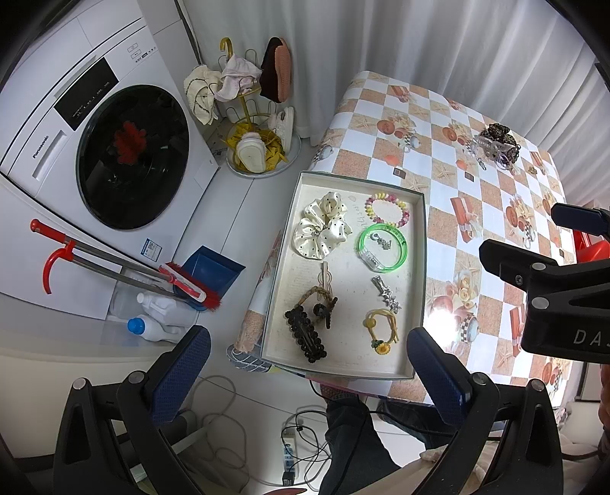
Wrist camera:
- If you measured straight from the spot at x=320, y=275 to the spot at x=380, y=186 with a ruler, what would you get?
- 17.7 cm
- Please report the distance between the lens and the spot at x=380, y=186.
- 36.2 cm
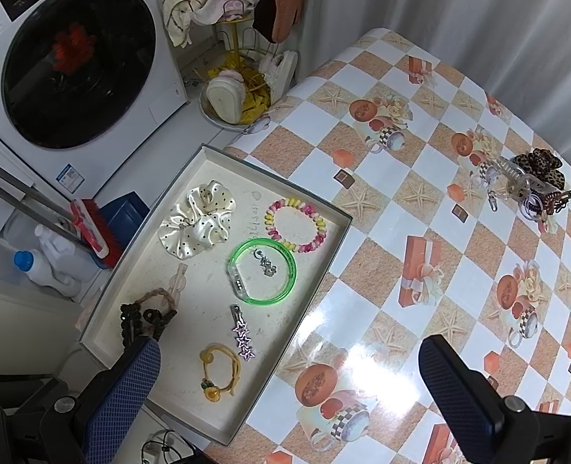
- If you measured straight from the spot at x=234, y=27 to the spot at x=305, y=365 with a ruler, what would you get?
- 98.1 cm
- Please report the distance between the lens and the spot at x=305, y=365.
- 32.3 cm
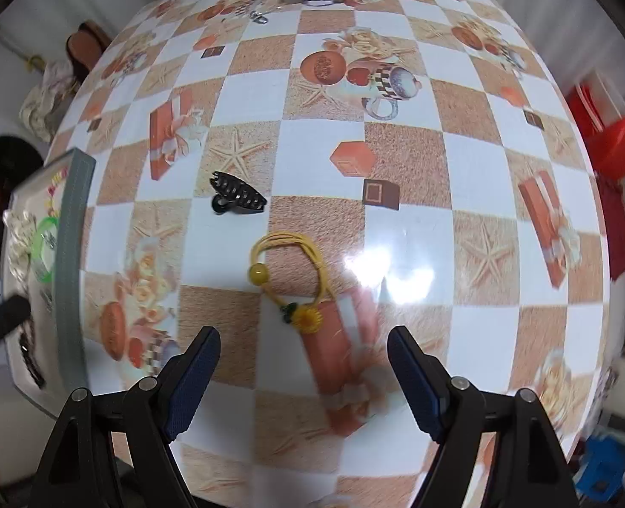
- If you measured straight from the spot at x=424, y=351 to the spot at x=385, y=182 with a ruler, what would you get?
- 11.8 cm
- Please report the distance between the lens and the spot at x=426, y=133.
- 17.7 cm
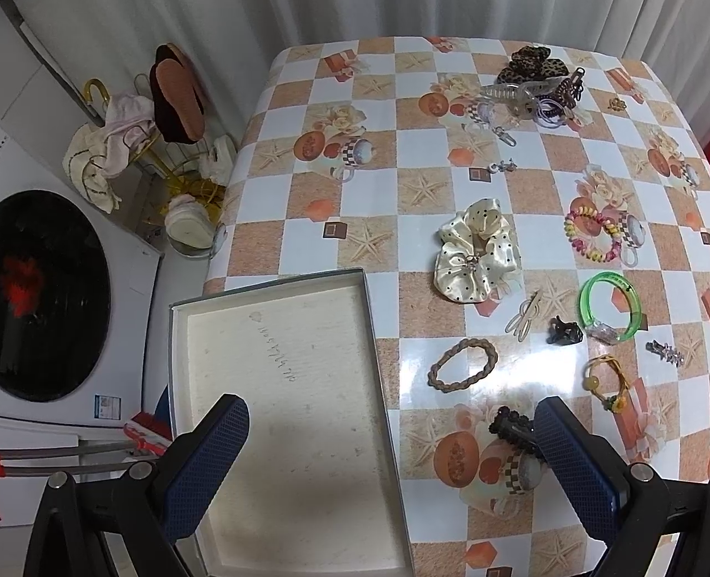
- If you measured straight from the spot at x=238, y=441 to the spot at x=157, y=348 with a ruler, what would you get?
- 109.4 cm
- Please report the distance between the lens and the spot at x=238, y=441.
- 10.3 cm
